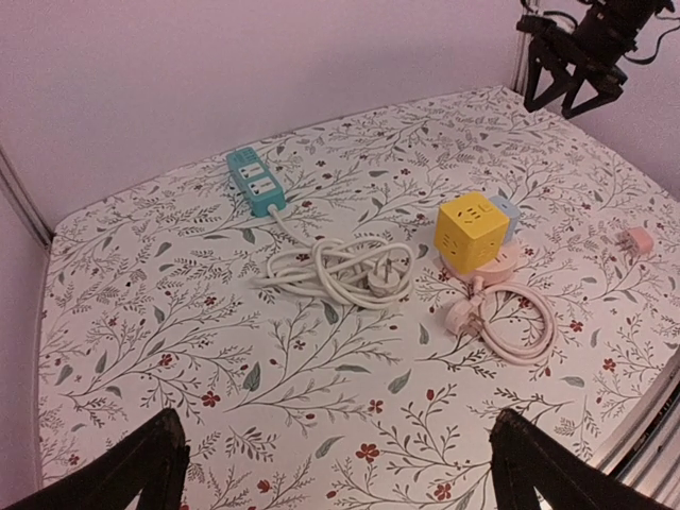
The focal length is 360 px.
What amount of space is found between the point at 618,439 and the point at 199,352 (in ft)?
1.515

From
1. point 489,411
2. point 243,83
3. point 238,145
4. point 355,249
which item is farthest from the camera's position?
point 238,145

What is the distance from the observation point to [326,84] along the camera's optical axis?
2.152 feet

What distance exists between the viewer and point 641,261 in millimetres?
411

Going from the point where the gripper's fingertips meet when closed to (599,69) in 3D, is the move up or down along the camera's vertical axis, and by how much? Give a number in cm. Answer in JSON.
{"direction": "up", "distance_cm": 23.4}

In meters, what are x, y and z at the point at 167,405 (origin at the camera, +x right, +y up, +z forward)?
(-0.175, -0.162, 0.324)

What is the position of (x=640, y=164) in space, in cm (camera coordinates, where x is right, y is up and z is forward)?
(70.6, 19.8, 62.2)

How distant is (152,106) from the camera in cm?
52.9

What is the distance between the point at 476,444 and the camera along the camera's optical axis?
283 mm

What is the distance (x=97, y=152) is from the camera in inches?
20.74

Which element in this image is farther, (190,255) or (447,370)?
(190,255)

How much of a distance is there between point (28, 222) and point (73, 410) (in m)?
0.398

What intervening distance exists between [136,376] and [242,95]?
490 mm

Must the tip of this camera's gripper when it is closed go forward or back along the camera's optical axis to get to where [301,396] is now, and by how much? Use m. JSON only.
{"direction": "forward", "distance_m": 0.238}

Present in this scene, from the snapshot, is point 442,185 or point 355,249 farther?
point 442,185

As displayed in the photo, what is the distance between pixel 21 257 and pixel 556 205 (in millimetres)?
892

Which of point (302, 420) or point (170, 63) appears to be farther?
point (170, 63)

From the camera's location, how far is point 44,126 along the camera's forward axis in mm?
444

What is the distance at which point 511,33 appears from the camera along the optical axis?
0.745 metres

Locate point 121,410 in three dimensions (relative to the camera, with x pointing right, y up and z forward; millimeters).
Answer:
(-231, -174, 316)

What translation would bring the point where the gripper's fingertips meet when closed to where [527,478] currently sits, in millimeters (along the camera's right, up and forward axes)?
(50, -8, -20)

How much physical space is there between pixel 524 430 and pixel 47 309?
0.583m

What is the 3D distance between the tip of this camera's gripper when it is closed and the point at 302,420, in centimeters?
24.8

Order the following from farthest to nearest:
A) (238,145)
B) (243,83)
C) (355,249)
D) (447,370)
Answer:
(238,145) > (243,83) > (355,249) > (447,370)

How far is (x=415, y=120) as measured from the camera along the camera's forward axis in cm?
69.8

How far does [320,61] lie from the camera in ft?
2.017

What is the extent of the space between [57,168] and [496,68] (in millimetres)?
1021
